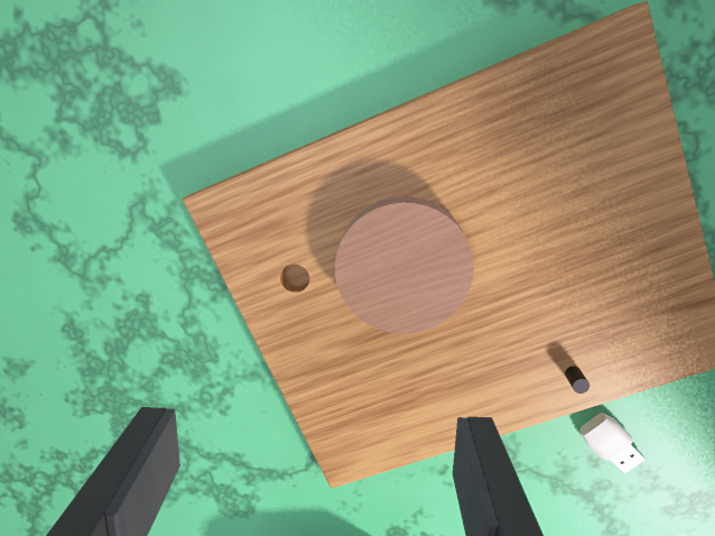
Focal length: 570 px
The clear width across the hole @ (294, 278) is 0.012 meters.
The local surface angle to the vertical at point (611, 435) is 88 degrees.
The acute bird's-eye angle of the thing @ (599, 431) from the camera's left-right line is 45 degrees.
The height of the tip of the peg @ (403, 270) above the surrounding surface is 0.012 meters.
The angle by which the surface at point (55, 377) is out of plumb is 90 degrees.
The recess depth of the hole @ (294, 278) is 0.007 meters.
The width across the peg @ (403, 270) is 0.053 meters.
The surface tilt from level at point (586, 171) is 0 degrees.
